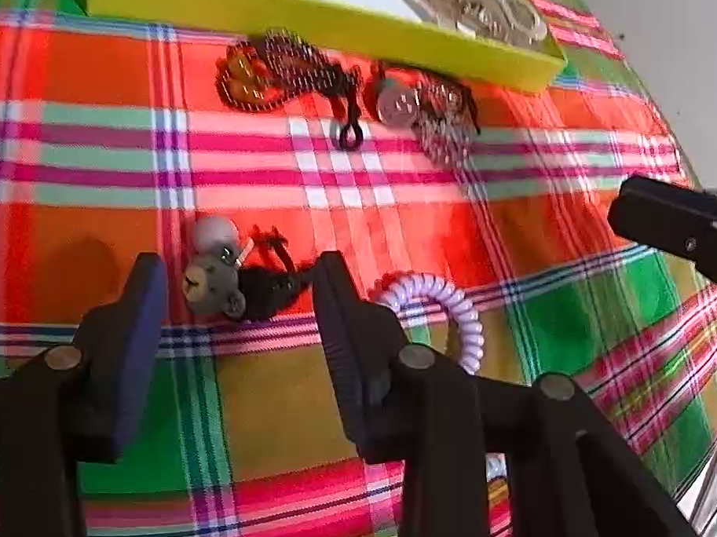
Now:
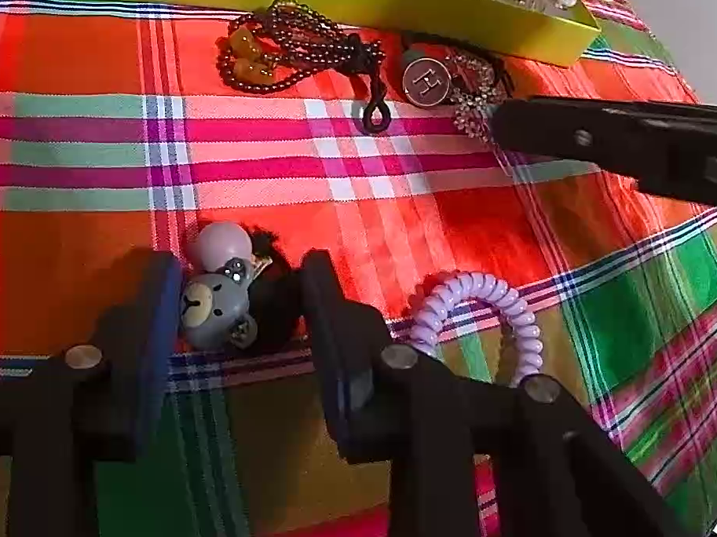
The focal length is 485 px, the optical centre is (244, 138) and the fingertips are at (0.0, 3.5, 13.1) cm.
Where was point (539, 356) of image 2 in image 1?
[480, 349]
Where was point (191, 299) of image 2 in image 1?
[191, 279]
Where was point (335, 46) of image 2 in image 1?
[319, 72]
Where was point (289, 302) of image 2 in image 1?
[271, 287]
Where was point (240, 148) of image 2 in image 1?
[232, 159]
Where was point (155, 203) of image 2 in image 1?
[161, 202]
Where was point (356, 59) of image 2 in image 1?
[337, 85]
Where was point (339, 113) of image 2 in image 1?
[319, 131]
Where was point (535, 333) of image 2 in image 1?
[478, 329]
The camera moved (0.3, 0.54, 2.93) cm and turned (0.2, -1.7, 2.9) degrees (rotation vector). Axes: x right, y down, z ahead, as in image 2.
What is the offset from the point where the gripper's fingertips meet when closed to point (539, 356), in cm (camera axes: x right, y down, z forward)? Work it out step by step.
Same point in image 1: (480, 349)
Lens distortion: too large to triangulate
Estimated depth ≈ 12.6 cm
Right of the camera ≈ 9.7 cm
Down from the camera ≈ 7.2 cm
Offset = (right, down, depth) − fingertips = (9.7, 7.2, 12.6) − (0.0, 3.5, 13.1) = (9.7, 3.7, -0.5) cm
Between the fingers? no
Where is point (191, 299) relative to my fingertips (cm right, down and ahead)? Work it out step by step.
Same point in image 1: (191, 279)
Lens distortion: small
With the camera's turn undone = (191, 279) rotated by (-0.2, 1.7, -2.9) degrees = (213, 283)
Disparity in x = 213 − 191 = 22 px
Pixels from centre = 213 − 244 = -31 px
Depth = (focal length × move right − pixels from centre × move ahead) ÷ disparity = (485 × 0.3 − (-31) × 2.93) ÷ 22 = (145.5 − (-90.83)) ÷ 22 = 236.33 ÷ 22 = 10.7 cm
Right of the camera ≈ -1.2 cm
Down from the camera ≈ 3.8 cm
Offset = (right, down, depth) − fingertips = (-1.2, 3.8, 10.7) − (0.0, 3.5, 13.1) = (-1.2, 0.3, -2.4) cm
Between the fingers? yes
